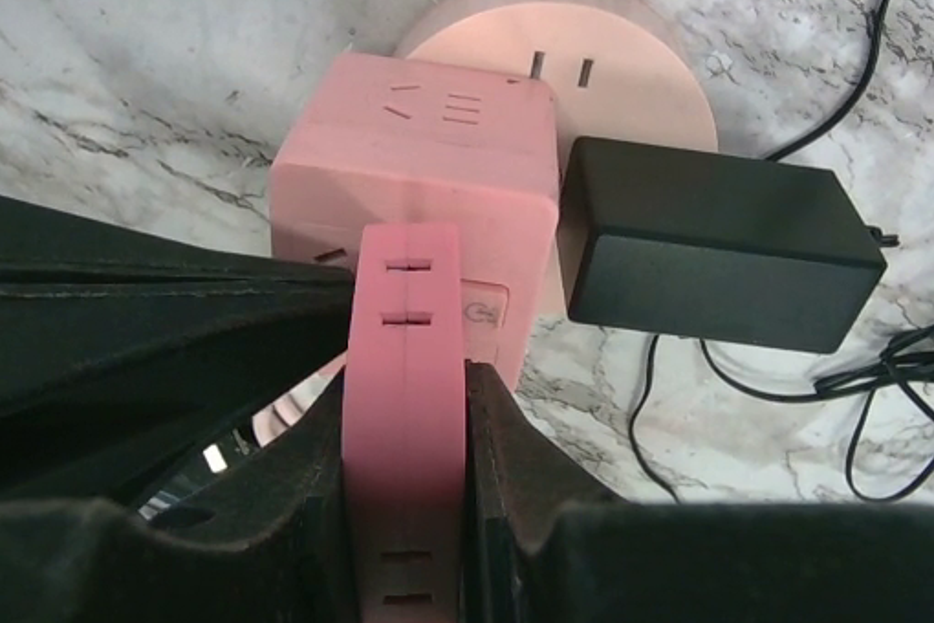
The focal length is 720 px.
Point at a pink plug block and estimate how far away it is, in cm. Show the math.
Location: (400, 140)
Edges: (271, 171), (551, 241)
Span in pixels = √((551 - 271)² + (241 - 171)²) = 289 px
Actual span ≈ 5.8 cm
Depth = focal length × actual span / span in pixels = 720 × 5.8 / 289 = 14.4 cm
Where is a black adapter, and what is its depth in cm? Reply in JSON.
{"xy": [693, 244], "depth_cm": 16.4}
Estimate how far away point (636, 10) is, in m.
0.191
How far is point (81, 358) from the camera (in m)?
0.101
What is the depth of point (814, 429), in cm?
30.8
